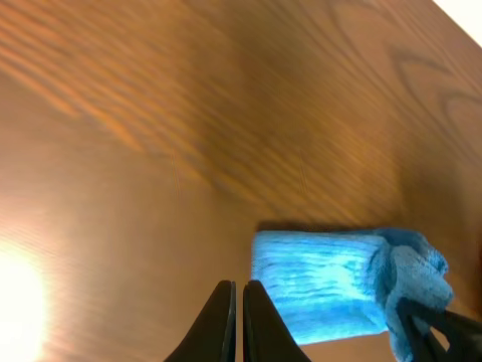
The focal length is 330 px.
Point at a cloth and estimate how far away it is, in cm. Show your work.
Location: (325, 285)
Edge pixels: (351, 230), (351, 337)
Apparent span = 337 - 230 = 107 px
Real span ≈ 11.2 cm
Distance = focal length * real span / apparent span = 330 * 11.2 / 107 = 34.5 cm
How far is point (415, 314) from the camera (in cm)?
26.6
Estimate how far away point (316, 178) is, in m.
0.356
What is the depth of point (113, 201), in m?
0.283
